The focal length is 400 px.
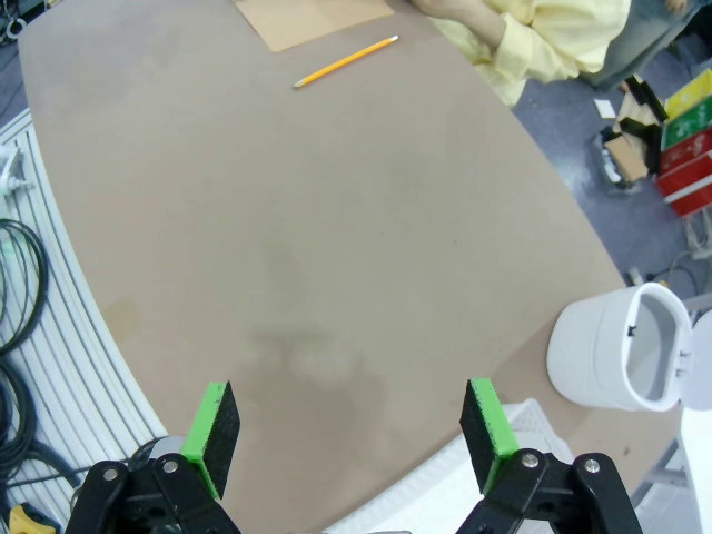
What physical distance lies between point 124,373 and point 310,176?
378 millimetres

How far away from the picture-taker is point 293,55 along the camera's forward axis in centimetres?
48.5

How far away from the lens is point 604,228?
1590 millimetres

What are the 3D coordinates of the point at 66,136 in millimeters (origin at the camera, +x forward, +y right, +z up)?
(414, -383, 186)

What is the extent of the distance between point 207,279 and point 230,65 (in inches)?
11.38

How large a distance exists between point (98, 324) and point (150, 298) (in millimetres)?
190

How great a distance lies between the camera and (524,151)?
51.4cm

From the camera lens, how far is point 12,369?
18.00 inches

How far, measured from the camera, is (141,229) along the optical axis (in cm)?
41.1

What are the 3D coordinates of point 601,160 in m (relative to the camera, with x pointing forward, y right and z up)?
(1.603, 1.153, 0.545)

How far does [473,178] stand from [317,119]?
20.9 centimetres

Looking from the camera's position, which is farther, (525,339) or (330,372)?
(525,339)

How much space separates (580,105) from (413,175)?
1815 mm

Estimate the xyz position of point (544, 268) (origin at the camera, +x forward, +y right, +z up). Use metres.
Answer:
(0.483, 0.243, 0.011)

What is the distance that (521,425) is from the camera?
0.36 meters

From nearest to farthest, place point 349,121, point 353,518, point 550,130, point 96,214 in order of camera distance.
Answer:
point 353,518
point 96,214
point 349,121
point 550,130

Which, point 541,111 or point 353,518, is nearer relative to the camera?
point 353,518

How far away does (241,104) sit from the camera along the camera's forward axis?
459 mm

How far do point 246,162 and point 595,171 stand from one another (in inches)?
70.12

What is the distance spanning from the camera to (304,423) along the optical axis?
400 millimetres

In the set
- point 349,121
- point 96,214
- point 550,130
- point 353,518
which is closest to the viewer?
point 353,518

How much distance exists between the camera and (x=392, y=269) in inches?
17.65

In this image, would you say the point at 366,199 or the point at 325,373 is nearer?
the point at 325,373
